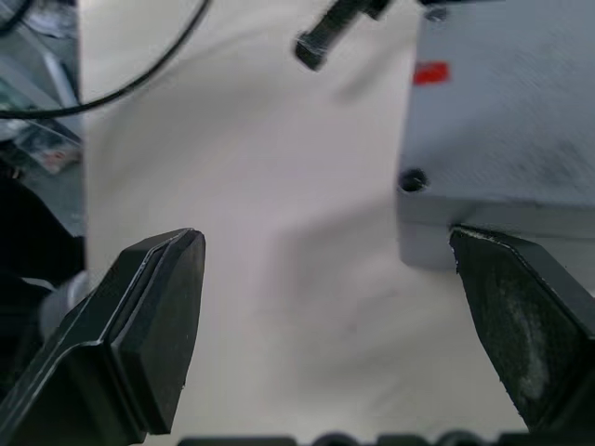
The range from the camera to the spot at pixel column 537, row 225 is 89 mm.
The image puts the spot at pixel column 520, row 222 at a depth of 91 mm.
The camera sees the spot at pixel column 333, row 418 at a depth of 121 mm.
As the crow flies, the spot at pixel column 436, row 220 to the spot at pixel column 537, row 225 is 24 mm.
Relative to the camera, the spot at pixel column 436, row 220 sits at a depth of 103 mm.
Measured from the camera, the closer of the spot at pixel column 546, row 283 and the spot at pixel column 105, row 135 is the spot at pixel column 546, row 283.
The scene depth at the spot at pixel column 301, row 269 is 148 mm.
